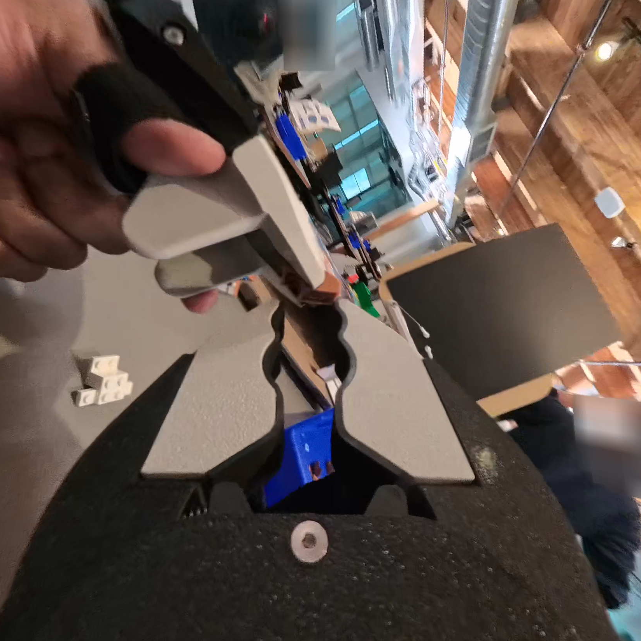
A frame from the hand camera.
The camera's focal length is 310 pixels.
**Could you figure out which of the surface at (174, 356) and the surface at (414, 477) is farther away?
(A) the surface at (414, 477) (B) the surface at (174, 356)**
B

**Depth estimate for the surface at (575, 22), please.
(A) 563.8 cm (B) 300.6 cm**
B

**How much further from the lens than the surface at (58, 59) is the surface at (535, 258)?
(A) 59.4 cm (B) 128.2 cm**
A

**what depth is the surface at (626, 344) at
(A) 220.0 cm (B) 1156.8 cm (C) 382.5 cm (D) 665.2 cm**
C

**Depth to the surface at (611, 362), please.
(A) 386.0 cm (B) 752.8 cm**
A

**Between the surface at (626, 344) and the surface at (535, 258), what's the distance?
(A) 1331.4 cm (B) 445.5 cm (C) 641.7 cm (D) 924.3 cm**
B

